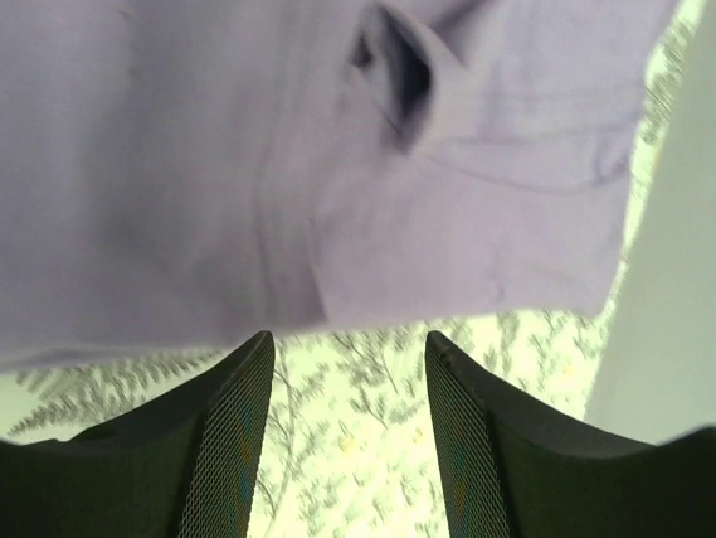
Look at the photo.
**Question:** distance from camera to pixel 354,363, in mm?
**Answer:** About 241mm from the camera.

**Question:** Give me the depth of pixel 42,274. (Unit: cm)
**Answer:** Around 15cm.

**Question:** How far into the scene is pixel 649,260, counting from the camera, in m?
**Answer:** Its depth is about 0.39m.

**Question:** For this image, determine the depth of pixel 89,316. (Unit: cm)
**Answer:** It's 16cm away.

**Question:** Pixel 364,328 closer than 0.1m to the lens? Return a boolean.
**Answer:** false

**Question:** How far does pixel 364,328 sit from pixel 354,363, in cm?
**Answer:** Best guess: 2cm.

